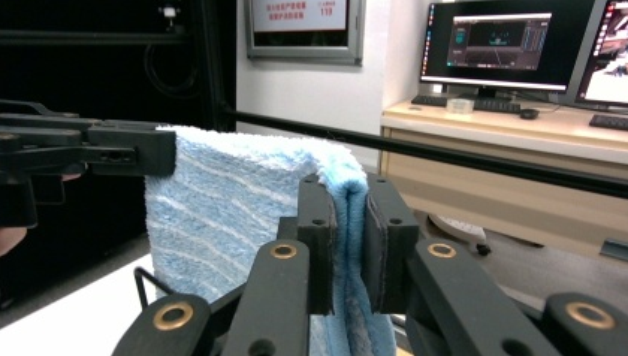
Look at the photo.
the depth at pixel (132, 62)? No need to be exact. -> approx. 127 centimetres
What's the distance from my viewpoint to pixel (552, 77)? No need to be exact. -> approx. 131 centimetres
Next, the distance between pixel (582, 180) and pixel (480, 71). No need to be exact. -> approx. 84 centimetres
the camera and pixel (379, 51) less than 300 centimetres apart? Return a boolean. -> true
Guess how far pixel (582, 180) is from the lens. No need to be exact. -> approx. 77 centimetres
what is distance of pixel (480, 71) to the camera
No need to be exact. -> approx. 145 centimetres
